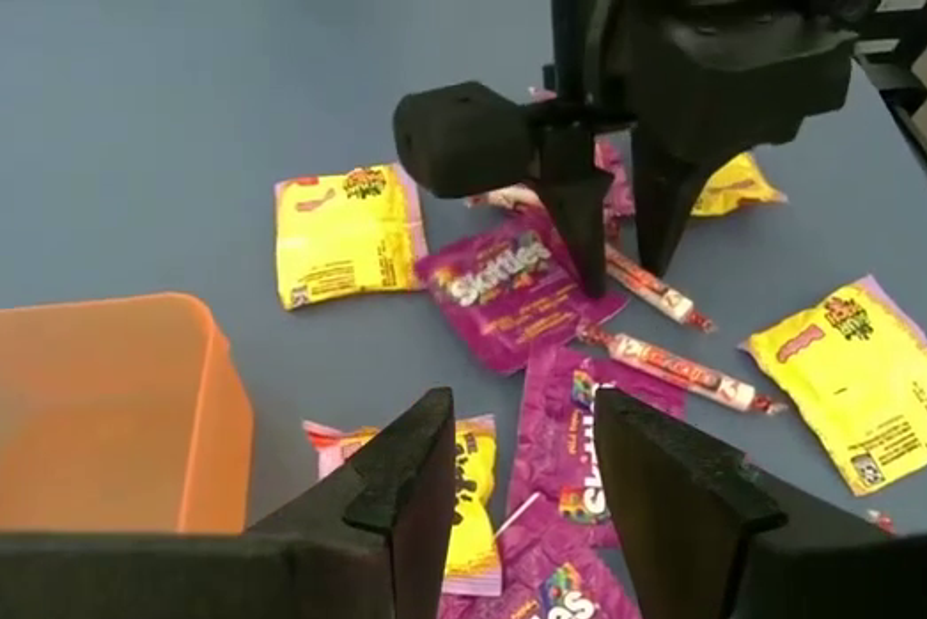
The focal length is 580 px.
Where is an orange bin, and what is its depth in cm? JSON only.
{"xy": [75, 408], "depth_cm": 24.8}
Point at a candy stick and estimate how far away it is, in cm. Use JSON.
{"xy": [647, 357], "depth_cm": 25.9}
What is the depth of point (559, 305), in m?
0.279
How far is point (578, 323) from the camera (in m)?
0.274
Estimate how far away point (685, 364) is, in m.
0.256
